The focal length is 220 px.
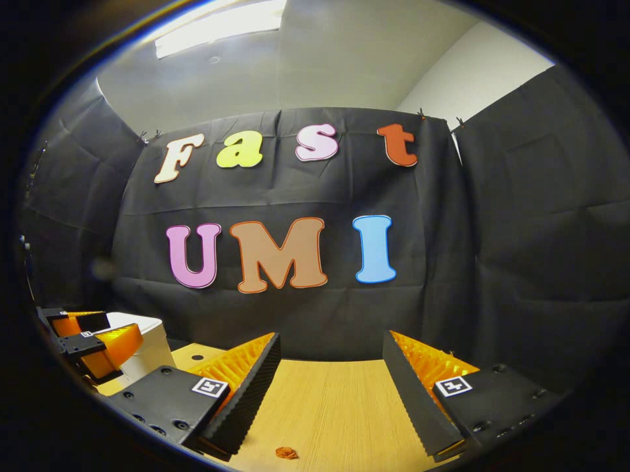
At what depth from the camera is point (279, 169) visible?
894 mm

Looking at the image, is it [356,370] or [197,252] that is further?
[197,252]

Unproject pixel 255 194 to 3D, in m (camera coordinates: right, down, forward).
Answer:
(-0.241, -0.197, 0.849)

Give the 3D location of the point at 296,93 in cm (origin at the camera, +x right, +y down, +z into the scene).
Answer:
(-20.1, -162.2, 170.6)

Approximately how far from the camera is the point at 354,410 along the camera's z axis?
0.345 meters

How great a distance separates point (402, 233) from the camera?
2.524 ft

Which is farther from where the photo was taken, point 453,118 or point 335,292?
point 453,118

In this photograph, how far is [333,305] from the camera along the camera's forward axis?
0.716 meters

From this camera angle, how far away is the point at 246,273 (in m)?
0.757

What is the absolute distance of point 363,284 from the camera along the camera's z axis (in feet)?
2.372

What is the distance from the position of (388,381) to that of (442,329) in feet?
1.112

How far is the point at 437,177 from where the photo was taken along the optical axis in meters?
0.828

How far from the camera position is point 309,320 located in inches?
28.07

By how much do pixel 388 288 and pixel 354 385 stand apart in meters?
0.398

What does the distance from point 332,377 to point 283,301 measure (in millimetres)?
349

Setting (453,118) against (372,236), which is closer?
(372,236)

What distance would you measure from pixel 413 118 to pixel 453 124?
0.272 meters
